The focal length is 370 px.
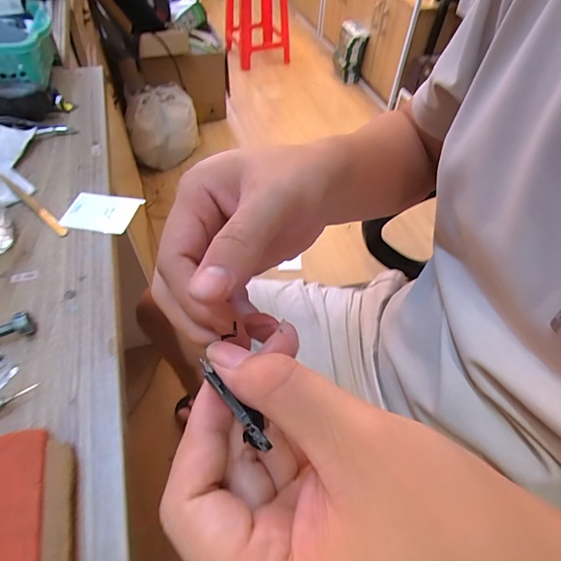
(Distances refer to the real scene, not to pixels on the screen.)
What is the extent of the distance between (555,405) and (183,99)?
64.45 inches

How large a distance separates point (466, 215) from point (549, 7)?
0.122m

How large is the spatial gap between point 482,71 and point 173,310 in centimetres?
25.3

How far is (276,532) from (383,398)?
269mm

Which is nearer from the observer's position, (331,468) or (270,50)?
(331,468)

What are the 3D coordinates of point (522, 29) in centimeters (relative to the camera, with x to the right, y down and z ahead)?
(14.4, -14.9, 21.8)

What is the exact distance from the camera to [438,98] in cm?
30.9

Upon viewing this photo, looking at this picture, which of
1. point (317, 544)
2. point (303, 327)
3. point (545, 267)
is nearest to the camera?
point (317, 544)

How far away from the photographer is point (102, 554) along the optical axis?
0.672 feet

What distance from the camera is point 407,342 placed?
336 millimetres

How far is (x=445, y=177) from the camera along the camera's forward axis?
281 mm

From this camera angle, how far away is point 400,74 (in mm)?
1745

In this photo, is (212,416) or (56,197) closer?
(212,416)

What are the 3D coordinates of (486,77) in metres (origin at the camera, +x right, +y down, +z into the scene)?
(0.137, -0.135, 0.244)

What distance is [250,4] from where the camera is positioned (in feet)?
6.384

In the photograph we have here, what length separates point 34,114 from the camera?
0.464m

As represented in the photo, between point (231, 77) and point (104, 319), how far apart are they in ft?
6.690

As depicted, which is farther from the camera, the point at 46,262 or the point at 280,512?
the point at 46,262

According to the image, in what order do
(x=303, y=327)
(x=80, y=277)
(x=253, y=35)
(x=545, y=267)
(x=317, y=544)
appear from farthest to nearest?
1. (x=253, y=35)
2. (x=303, y=327)
3. (x=80, y=277)
4. (x=545, y=267)
5. (x=317, y=544)

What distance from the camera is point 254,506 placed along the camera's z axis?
13.2 cm

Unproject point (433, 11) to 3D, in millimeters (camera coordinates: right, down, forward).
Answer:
(651, -1141, 1558)

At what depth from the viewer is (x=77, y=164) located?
16.26 inches

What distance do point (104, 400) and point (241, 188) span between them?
178 mm
